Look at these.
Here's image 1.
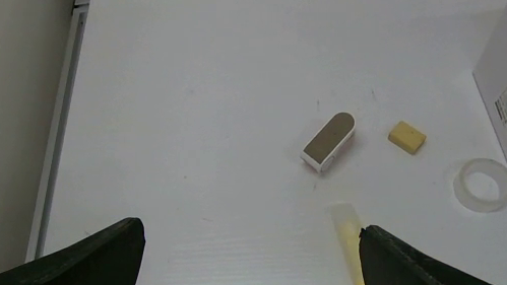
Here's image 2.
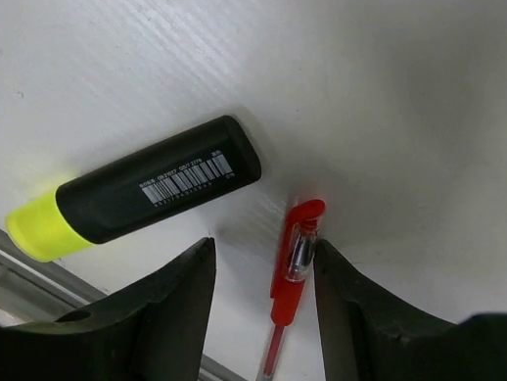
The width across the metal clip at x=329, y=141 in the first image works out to 3 centimetres.
